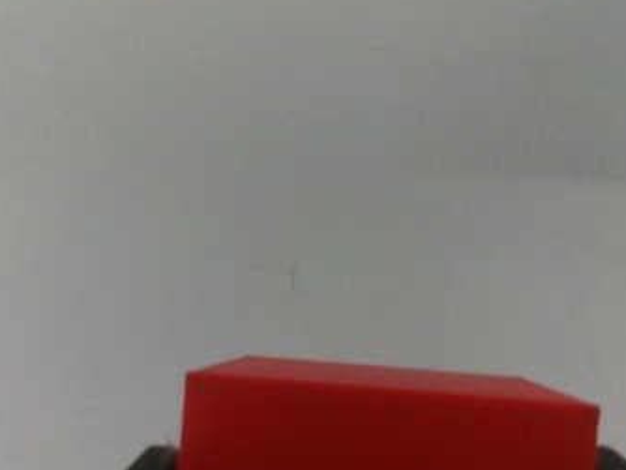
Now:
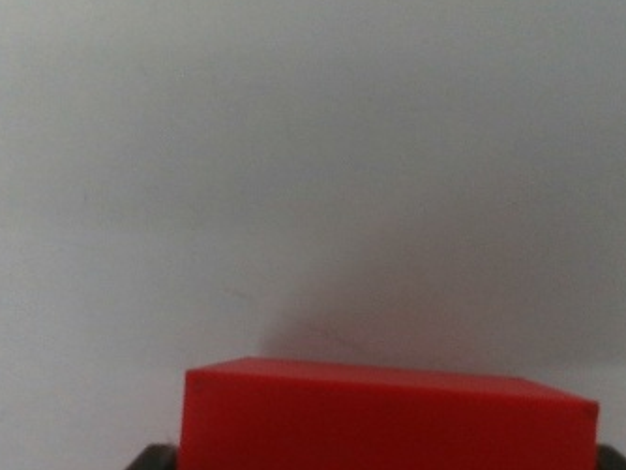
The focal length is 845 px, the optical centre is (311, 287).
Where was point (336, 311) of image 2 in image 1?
out of view
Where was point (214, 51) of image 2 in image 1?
[12, 410]
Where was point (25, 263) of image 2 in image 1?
out of view
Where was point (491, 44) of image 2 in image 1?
hidden
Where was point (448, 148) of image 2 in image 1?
out of view
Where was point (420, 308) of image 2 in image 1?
out of view
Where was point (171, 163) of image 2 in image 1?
out of view
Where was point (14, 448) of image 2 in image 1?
out of view
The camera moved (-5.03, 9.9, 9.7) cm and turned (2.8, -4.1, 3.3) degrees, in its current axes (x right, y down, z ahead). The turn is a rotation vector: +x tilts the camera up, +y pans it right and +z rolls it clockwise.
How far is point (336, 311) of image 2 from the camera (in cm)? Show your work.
In image 1: out of view, so can't triangulate
Depth: about 15.3 cm
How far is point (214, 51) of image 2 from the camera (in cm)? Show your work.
In image 1: (12, 410)
Lens distortion: small
Corrected for the turn = (12, 410) rotated by (-2.8, 4.1, -3.3) degrees = (85, 464)
Disparity in y = 464 - 51 = 413 px
Pixels from centre = 464 - 287 = 177 px
Depth = (focal length * move down - pixels from centre * move ahead) / disparity = (845 * 9.9 - 177 * 9.7) / 413 = (8365.5 - 1716.9) / 413 = 6648.6 / 413 = 16.1 cm
